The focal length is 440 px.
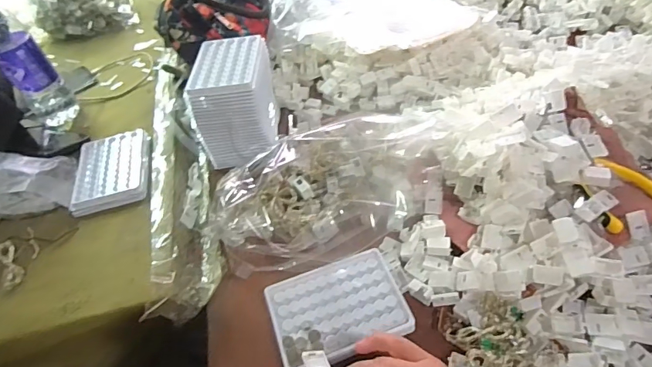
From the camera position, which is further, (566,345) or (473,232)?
(473,232)

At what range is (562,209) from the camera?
1.474 feet

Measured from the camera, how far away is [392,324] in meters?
0.427

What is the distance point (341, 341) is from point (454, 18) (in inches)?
20.64

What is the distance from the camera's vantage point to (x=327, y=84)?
720 millimetres

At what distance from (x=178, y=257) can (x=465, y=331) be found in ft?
1.094

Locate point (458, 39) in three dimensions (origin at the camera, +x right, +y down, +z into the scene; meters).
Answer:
(0.215, -0.235, 0.716)

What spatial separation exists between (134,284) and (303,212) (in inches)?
8.05

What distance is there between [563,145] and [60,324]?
55.7cm

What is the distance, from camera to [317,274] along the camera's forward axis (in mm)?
474

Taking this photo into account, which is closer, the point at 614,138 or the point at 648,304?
the point at 648,304

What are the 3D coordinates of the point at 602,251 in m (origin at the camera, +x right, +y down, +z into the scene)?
(0.267, 0.066, 0.425)

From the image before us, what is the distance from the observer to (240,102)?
56.6cm

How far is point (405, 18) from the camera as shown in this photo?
71.7 cm

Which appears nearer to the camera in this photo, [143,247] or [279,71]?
[143,247]

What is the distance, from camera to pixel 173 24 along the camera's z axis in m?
0.648

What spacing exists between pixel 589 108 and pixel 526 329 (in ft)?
1.019

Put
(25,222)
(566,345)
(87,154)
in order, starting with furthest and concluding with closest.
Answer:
(87,154) > (25,222) > (566,345)

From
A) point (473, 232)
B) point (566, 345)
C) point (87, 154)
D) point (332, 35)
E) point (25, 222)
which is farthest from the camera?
point (332, 35)

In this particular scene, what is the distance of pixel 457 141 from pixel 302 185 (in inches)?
7.48

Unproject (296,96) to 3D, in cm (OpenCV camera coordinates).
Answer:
(-4.8, -14.0, 71.6)

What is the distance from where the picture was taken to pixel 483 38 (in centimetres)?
70.8

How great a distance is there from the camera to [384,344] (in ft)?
1.096
